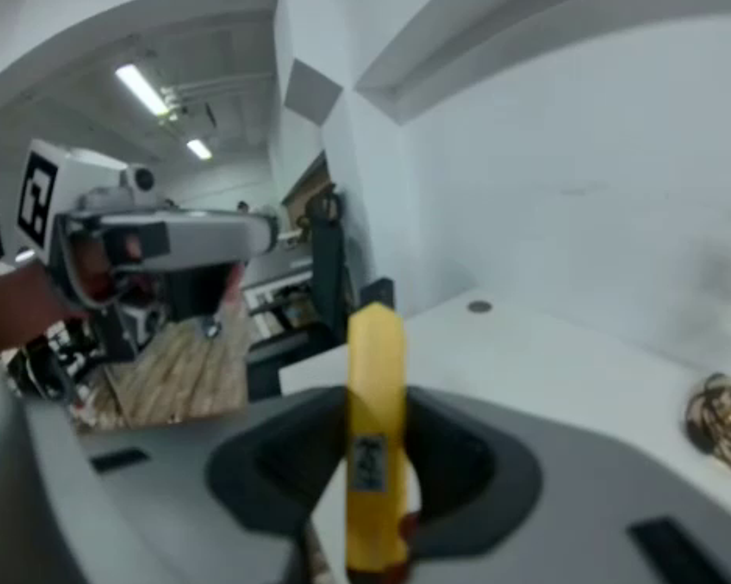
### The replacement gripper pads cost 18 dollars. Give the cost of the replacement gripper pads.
18 dollars

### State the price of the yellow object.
Can't tell from the photo.

### Judge whether the spot at (371, 429) lies more than 0.3 m away from the camera. Answer yes or no.
no

### Determine whether point (256, 164) is positioned at a distance of less than 3 m from the camera. Answer yes or no.
no

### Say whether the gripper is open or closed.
The gripper is closed on an object.

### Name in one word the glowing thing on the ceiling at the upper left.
Light

